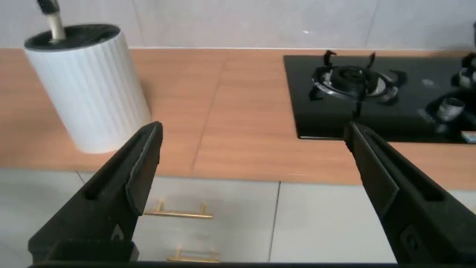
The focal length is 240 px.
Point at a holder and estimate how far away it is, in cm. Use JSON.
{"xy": [88, 82], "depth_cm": 37.5}
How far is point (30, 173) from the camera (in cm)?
43.9
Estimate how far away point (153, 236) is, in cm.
60.0
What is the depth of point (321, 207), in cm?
44.4
